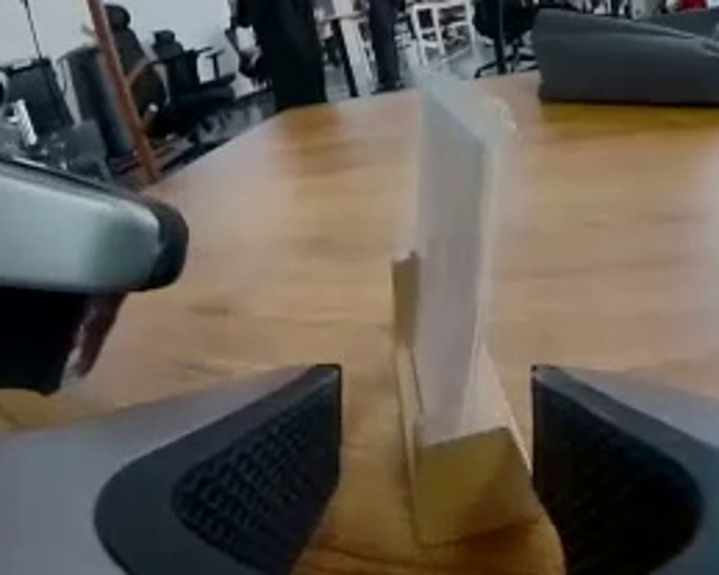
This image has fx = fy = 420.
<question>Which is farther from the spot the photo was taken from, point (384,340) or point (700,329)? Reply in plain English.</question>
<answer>The farther one is point (384,340).</answer>
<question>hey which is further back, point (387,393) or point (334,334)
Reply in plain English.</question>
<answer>The farther one is point (334,334).</answer>
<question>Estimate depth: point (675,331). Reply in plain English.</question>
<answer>The camera is 18.7 centimeters from point (675,331).</answer>
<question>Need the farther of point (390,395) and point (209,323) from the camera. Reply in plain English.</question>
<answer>Point (209,323) is more distant.</answer>
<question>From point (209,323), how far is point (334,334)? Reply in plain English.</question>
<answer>approx 10.1 centimeters</answer>
